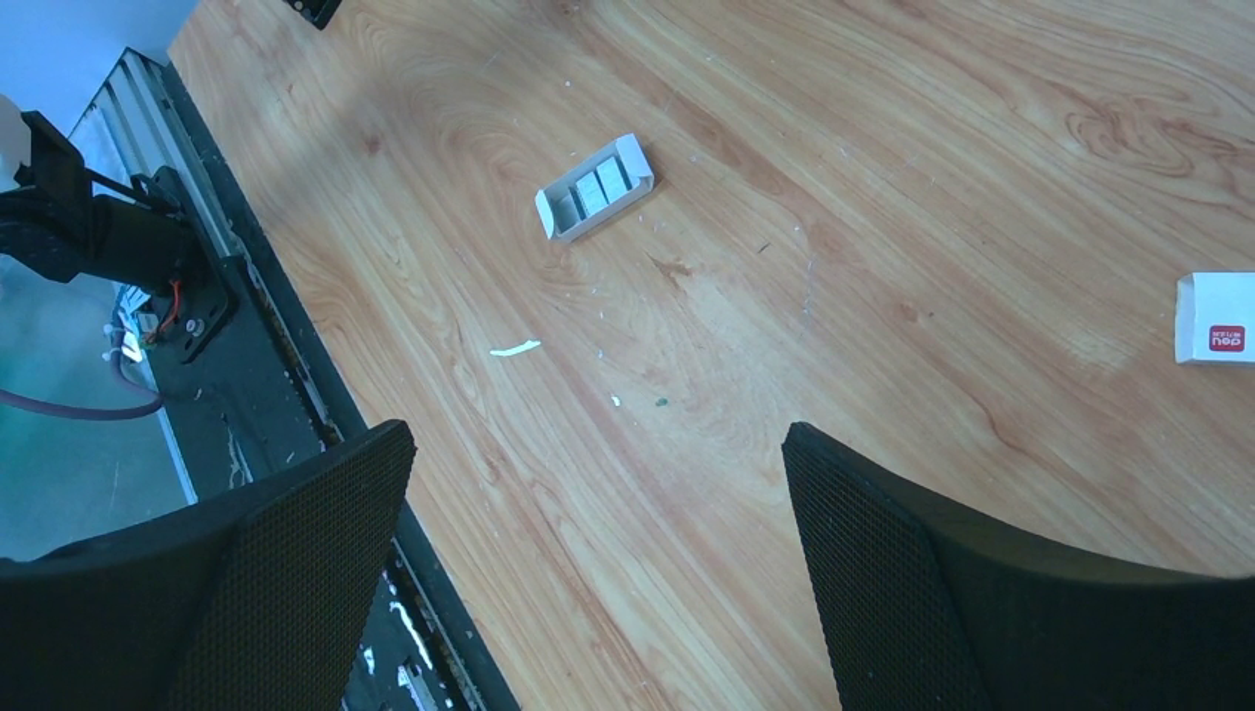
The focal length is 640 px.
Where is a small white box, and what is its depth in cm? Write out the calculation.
Position in the image: (1214, 292)
Edge pixels: (1215, 273), (1215, 363)
Size in the image = 363 - 273 = 90 px
True size ≈ 3.0 cm
Distance from the camera = focal length × true size / size in the image = 640 × 3.0 / 90 = 21.3 cm
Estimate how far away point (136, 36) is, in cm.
66.3
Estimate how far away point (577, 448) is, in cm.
32.6
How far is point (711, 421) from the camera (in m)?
0.296
